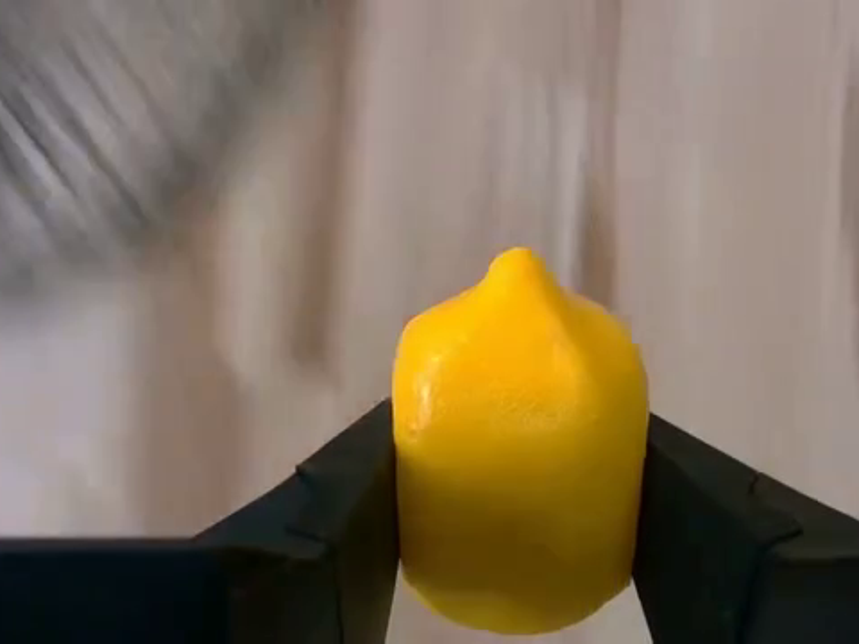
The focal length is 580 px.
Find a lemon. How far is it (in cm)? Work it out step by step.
Pixel: (518, 369)
Opposite edges: (396, 441), (645, 441)
Apparent size = 645 - 396 = 249 px
Real size: about 3.6 cm
Distance = focal length * real size / apparent size = 580 * 3.6 / 249 = 8.4 cm
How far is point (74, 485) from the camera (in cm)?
24.3
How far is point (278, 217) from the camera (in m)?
0.239
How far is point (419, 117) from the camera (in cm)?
23.7
